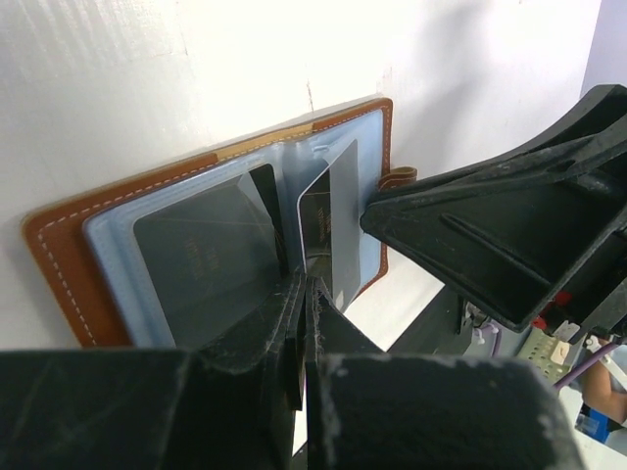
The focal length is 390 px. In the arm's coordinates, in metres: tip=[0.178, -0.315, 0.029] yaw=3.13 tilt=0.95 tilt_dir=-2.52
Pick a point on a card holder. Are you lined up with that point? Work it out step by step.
Card holder: at (59, 251)
Going straight down, the gripper lands at: (281, 269)
Gap right in the picture: about -0.073 m
Gap up in the picture: about 0.031 m
Picture right, in the arm's axes = (cos(yaw), sin(yaw)) = (cos(3.13), sin(3.13)) = (-1.000, 0.012)
Picture up, in the arm's axes = (-sin(yaw), cos(yaw)) = (-0.012, -1.000)
Move = gap right * picture right + gap up * picture up = -0.073 * (-1.000, 0.012) + 0.031 * (-0.012, -1.000) = (0.073, -0.032) m
Goal = tip + move = (0.178, -0.315) + (0.073, -0.032) = (0.251, -0.347) m
Distance to move = sqrt(0.073^2 + (-0.032)^2) = 0.080 m
Lined up (within 0.02 m)? 0.080 >= 0.02, so no
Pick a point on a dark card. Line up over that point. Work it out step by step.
Dark card: at (196, 264)
Going straight down, the gripper lands at: (281, 269)
Gap right in the picture: about -0.037 m
Gap up in the picture: about 0.016 m
Picture right, in the arm's axes = (cos(yaw), sin(yaw)) = (cos(3.13), sin(3.13)) = (-1.000, 0.012)
Picture up, in the arm's axes = (-sin(yaw), cos(yaw)) = (-0.012, -1.000)
Move = gap right * picture right + gap up * picture up = -0.037 * (-1.000, 0.012) + 0.016 * (-0.012, -1.000) = (0.037, -0.016) m
Goal = tip + move = (0.178, -0.315) + (0.037, -0.016) = (0.215, -0.331) m
Distance to move = sqrt(0.037^2 + (-0.016)^2) = 0.040 m
Lined up to begin with (within 0.02 m)? 0.040 >= 0.02, so no
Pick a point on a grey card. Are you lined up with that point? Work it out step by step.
Grey card: at (333, 211)
Going straight down, the gripper lands at: (281, 269)
Gap right in the picture: about 0.025 m
Gap up in the picture: about 0.021 m
Picture right, in the arm's axes = (cos(yaw), sin(yaw)) = (cos(3.13), sin(3.13)) = (-1.000, 0.012)
Picture up, in the arm's axes = (-sin(yaw), cos(yaw)) = (-0.012, -1.000)
Move = gap right * picture right + gap up * picture up = 0.025 * (-1.000, 0.012) + 0.021 * (-0.012, -1.000) = (-0.025, -0.021) m
Goal = tip + move = (0.178, -0.315) + (-0.025, -0.021) = (0.153, -0.336) m
Distance to move = sqrt((-0.025)^2 + (-0.021)^2) = 0.033 m
Lined up (within 0.02 m)? 0.033 >= 0.02, so no
